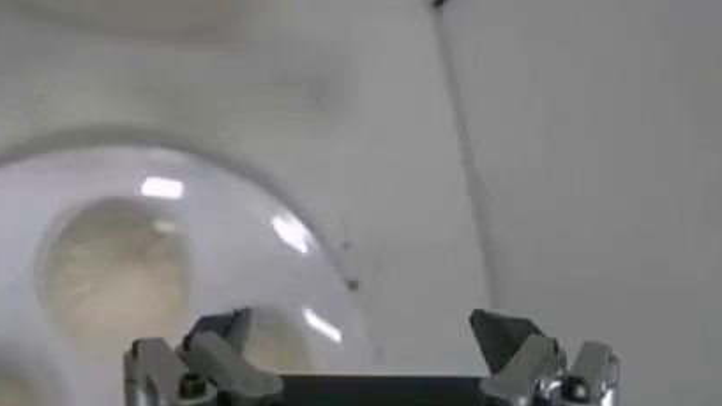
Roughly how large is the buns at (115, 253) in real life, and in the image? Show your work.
Physical size ≈ 8.8 cm
Edge pixels: (115, 200), (115, 350)
Size in pixels = 350 - 200 = 150 px
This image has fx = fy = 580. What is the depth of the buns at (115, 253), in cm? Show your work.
Depth = focal length · physical size / size in pixels = 580 · 8.8 / 150 = 34.0 cm
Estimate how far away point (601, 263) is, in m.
0.463
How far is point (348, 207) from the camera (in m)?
0.424
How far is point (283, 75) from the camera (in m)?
0.423
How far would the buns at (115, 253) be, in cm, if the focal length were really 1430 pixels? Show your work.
Depth = focal length · physical size / size in pixels = 1430 · 8.8 / 150 = 83.9 cm
